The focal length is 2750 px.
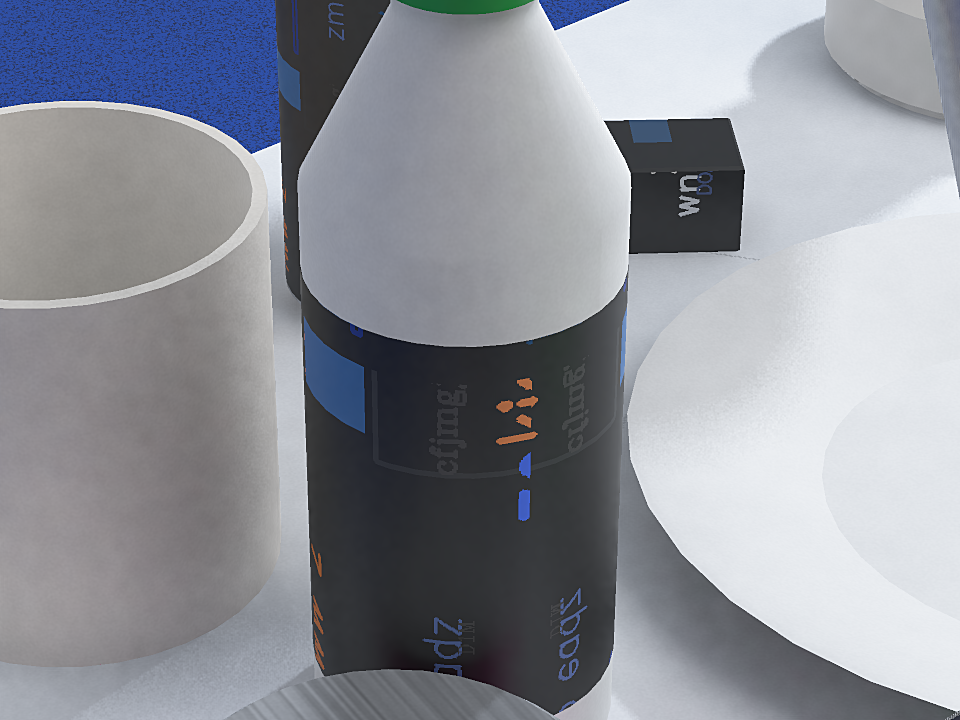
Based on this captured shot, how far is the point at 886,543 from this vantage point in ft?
1.979

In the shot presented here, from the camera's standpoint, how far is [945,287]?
2.234 ft

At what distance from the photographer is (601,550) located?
1.729ft

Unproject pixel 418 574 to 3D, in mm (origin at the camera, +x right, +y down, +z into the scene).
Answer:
(-11, 40, 512)

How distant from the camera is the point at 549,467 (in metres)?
0.503

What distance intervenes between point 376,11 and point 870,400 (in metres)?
0.148

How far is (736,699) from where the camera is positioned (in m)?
0.564

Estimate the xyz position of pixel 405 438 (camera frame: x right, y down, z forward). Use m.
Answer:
(-0.013, 0.014, 0.497)

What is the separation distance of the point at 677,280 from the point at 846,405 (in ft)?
0.243

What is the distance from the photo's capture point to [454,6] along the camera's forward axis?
18.34 inches

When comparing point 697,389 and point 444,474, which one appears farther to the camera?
point 697,389

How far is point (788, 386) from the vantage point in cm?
64.7

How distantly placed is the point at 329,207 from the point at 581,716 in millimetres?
123

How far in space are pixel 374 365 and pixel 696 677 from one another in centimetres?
12.0

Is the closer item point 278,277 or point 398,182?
point 398,182

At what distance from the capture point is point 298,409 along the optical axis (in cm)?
65.4

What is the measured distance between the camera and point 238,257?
54.7 centimetres

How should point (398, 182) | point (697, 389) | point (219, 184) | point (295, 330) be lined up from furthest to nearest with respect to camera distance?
point (295, 330) → point (697, 389) → point (219, 184) → point (398, 182)

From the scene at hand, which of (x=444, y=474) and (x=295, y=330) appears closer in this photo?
(x=444, y=474)

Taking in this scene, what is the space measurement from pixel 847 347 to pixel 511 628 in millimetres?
173

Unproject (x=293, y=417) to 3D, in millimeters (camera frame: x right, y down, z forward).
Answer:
(-44, 14, 651)

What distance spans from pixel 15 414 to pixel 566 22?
2.236 m

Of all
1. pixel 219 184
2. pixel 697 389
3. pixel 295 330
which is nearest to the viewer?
pixel 219 184
